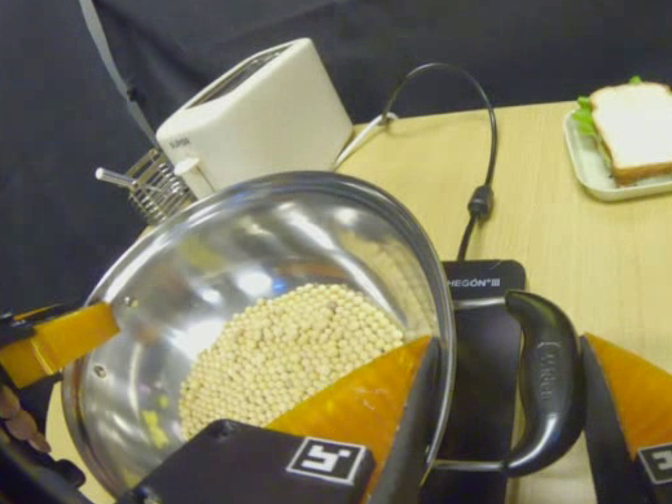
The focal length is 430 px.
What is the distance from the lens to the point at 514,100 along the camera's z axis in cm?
52.8

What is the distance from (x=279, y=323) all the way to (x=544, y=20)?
1.725 feet

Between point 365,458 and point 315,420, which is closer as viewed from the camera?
point 365,458

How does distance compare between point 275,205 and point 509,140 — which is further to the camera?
point 509,140

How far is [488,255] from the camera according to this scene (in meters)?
0.318

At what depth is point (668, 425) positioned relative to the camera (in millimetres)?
68

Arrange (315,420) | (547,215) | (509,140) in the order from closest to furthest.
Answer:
(315,420), (547,215), (509,140)

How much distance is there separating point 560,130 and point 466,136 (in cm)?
11.1

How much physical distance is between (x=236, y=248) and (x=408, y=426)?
21.4cm

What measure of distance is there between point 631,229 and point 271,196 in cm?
26.7

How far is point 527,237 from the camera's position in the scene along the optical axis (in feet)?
1.021

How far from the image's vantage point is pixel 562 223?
30.2 centimetres

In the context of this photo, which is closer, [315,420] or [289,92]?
[315,420]

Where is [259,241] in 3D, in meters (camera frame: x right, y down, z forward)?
(-0.052, -0.006, 0.281)

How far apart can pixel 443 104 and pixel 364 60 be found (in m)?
0.146

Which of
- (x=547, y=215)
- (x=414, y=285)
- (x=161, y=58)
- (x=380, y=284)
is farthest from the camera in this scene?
(x=161, y=58)

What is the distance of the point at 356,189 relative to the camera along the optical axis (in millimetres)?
220

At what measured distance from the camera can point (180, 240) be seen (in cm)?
29.0

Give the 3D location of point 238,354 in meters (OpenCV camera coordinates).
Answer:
(-0.068, 0.075, 0.263)

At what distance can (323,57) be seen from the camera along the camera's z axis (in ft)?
1.941

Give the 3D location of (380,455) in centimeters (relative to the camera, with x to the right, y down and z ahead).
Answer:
(0.5, 5.3, 8.7)

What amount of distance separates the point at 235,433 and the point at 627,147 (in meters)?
0.357

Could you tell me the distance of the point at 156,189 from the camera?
0.527 meters
